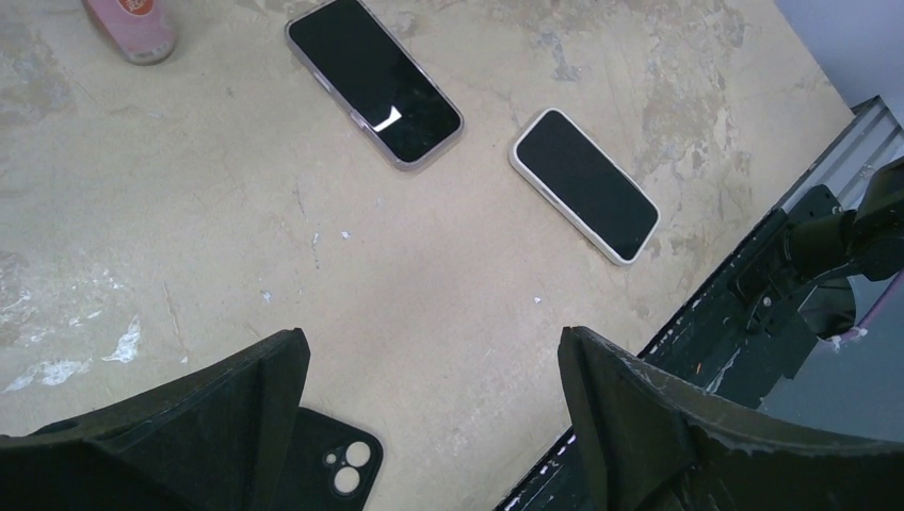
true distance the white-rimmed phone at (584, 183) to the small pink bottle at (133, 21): 351 mm.
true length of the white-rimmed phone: 151 mm.
